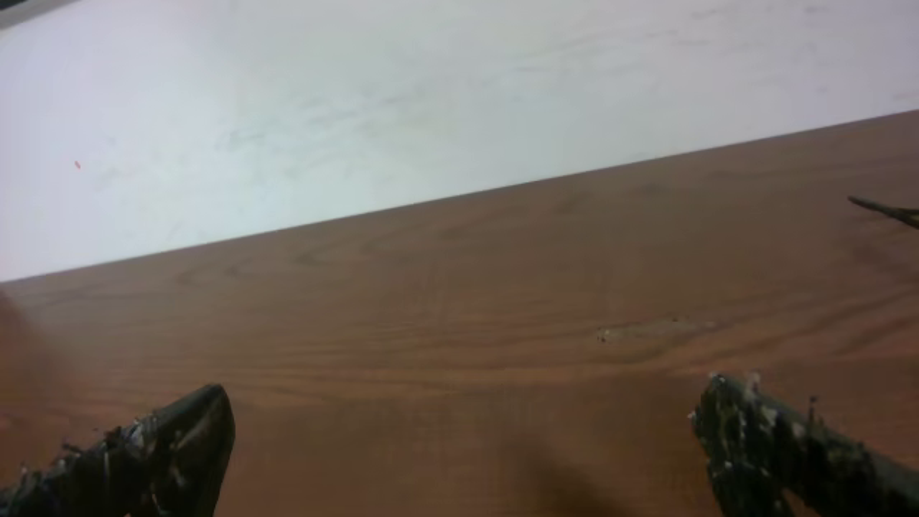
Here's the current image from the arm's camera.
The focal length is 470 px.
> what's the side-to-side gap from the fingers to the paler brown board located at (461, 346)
Right: 0.3 cm.
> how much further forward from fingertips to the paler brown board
23.8 cm.
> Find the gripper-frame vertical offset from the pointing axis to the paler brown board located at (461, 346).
Down: 14.9 cm.
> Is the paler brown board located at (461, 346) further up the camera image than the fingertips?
Yes.
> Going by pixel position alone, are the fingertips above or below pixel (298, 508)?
Above.
